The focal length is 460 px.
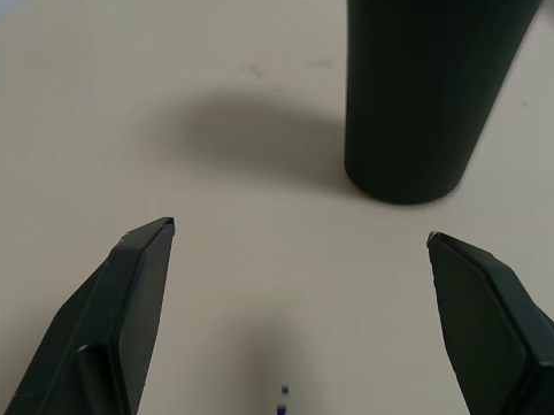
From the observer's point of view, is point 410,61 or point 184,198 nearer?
point 410,61

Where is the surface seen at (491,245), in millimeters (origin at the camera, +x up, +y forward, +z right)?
(-18, 212, 99)

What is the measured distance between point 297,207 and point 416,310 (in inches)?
3.12

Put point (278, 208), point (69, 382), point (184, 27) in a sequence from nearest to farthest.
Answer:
point (69, 382) < point (278, 208) < point (184, 27)

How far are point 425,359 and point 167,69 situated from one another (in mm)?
274

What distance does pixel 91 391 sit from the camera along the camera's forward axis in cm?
7.6

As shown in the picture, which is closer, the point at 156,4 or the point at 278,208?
the point at 278,208

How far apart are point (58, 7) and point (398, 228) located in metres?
0.412

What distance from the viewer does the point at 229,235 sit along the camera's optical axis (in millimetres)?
224

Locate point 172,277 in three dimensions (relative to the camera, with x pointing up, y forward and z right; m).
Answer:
(-0.032, 0.207, -0.048)

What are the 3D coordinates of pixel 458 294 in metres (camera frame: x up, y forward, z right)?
(-0.021, 0.109, 0.043)

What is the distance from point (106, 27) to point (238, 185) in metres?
0.255

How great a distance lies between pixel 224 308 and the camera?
19.4 centimetres

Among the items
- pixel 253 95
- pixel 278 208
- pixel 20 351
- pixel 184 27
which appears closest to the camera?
pixel 20 351

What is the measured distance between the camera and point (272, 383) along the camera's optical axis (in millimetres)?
170

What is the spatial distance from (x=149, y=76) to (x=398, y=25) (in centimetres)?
22.1

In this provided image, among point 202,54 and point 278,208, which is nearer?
point 278,208

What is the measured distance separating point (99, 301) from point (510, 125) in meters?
0.264

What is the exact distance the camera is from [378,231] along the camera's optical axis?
0.724 ft

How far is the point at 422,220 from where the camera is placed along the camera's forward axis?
0.737 ft

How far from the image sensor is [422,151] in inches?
8.09

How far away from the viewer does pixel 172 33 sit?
15.18 inches

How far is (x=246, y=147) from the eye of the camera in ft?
0.891
